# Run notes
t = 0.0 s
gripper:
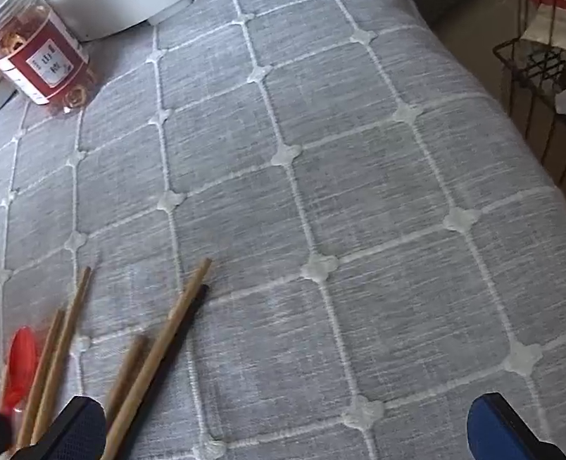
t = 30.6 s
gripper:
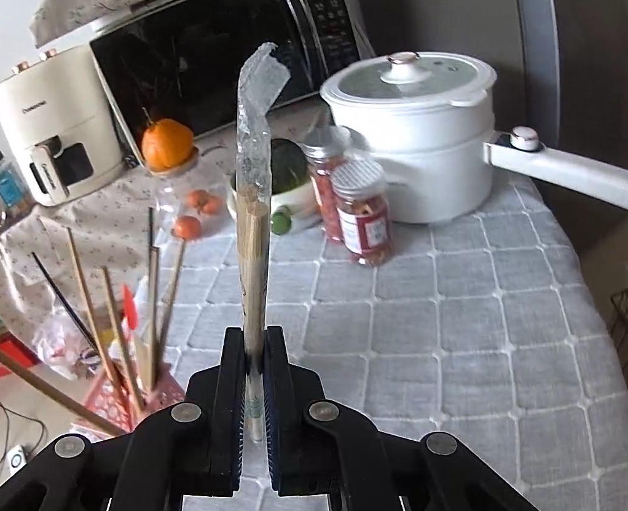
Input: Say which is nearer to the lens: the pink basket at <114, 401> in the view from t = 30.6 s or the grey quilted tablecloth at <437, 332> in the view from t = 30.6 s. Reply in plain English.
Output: I'd say the pink basket.
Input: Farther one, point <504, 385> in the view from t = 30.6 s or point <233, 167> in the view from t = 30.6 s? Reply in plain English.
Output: Point <233, 167> in the view from t = 30.6 s, I'd say.
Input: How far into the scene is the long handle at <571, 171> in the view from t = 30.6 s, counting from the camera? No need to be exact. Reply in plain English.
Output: Roughly 35 centimeters from the viewpoint.
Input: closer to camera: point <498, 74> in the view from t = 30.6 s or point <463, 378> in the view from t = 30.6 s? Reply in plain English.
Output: That's point <463, 378> in the view from t = 30.6 s.
